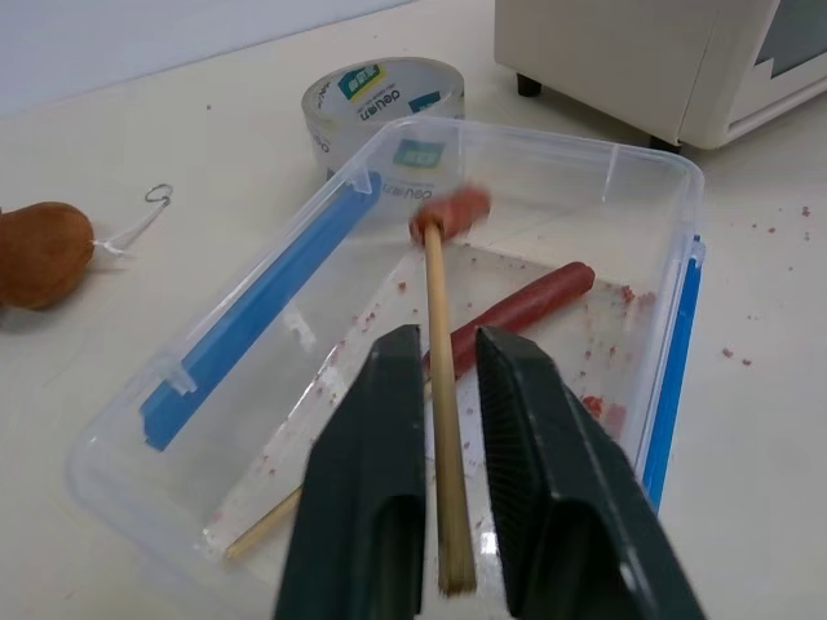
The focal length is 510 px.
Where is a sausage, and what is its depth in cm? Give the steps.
Location: (564, 284)
Opposite edges: (507, 298), (526, 327)
Apparent size = sqrt((526 - 507)^2 + (327 - 298)^2) = 35 px
Real size ≈ 1.5 cm
Depth = focal length * real size / apparent size = 510 * 1.5 / 35 = 21.9 cm
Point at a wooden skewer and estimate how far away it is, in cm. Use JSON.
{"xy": [458, 575], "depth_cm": 7.5}
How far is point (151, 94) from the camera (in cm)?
48.1
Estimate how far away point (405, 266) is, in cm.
26.2
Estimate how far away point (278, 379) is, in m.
0.224
